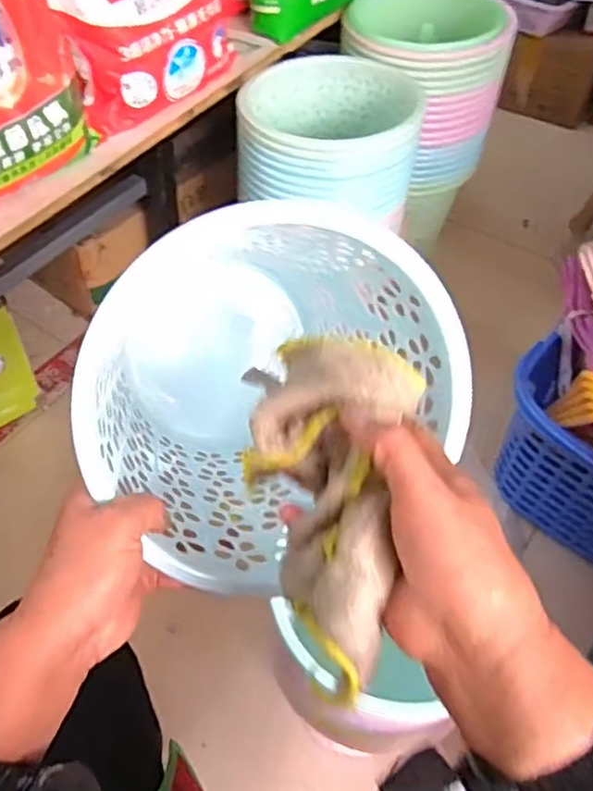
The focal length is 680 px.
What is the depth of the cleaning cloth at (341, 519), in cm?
33.7
